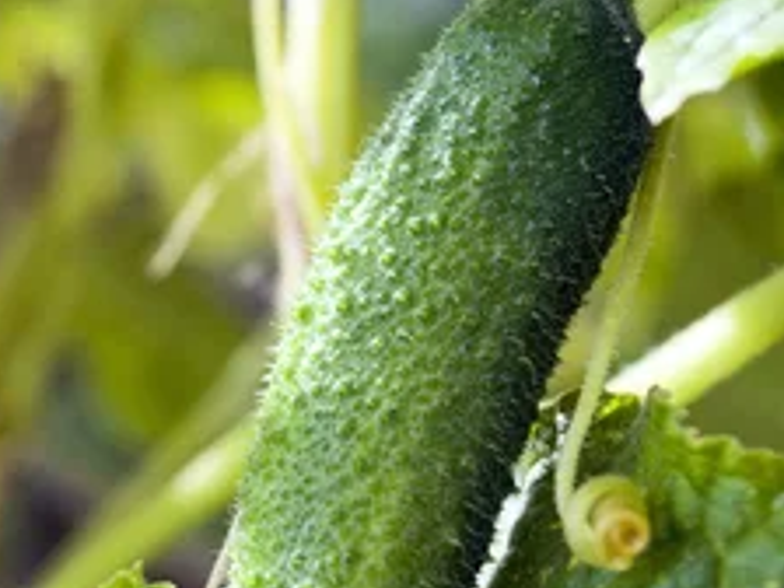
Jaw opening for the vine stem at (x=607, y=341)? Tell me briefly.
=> About 0.3 centimeters across.
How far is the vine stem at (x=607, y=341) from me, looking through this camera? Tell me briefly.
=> Roughly 37.8 centimeters.
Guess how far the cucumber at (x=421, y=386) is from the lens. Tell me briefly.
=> Somewhere near 36.4 centimeters.
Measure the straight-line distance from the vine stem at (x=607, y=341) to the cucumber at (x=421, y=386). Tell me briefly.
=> 2.8 centimeters or so.
